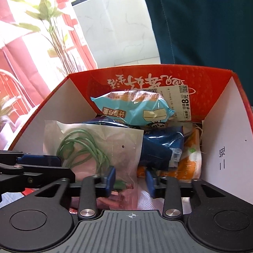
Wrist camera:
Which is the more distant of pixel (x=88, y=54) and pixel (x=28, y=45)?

pixel (x=88, y=54)

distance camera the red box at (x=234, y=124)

13.5 centimeters

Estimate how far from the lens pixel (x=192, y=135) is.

21.9 centimeters

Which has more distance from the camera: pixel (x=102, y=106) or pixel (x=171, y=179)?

pixel (x=102, y=106)

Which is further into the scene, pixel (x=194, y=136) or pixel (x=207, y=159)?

pixel (x=194, y=136)

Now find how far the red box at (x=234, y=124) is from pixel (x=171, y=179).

11.2 centimeters

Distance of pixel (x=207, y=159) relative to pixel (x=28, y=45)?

73.0 centimeters

